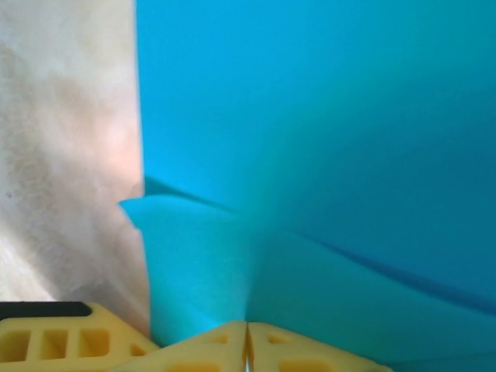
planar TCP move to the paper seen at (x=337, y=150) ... Right 0.015m; up 0.055m.
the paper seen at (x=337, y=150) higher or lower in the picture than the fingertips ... Higher.
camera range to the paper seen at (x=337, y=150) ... 0.061m.
